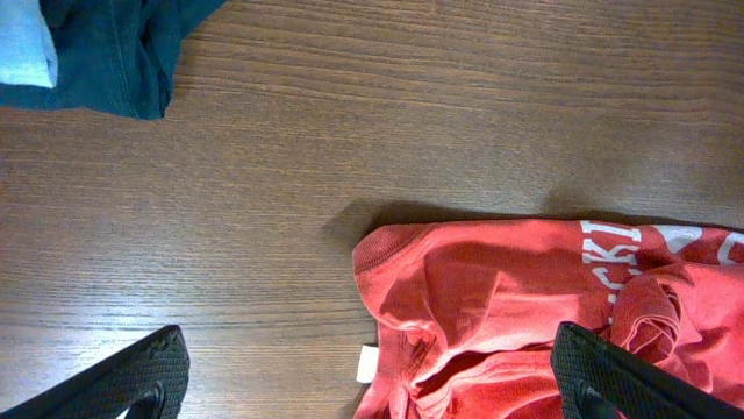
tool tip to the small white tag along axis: 14.0cm
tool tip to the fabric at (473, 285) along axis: 12.4cm
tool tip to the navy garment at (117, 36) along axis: 11.8cm
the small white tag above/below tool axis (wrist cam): down 15.0cm
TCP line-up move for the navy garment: left 11.7cm, up 6.8cm
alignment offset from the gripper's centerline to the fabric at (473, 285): right 6.4cm, down 7.7cm
